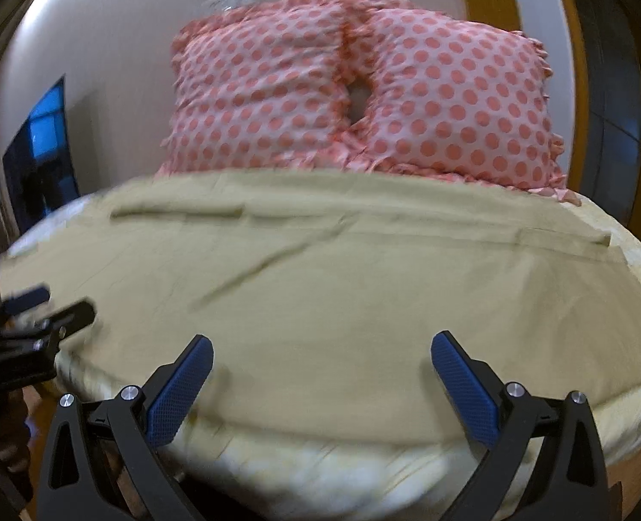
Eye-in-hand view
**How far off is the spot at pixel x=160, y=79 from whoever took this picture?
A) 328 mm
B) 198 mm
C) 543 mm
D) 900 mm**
C

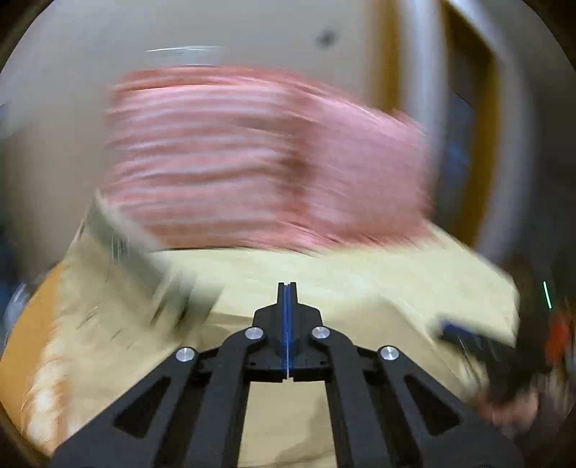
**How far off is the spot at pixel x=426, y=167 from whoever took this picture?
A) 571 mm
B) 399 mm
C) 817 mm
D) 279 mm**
A

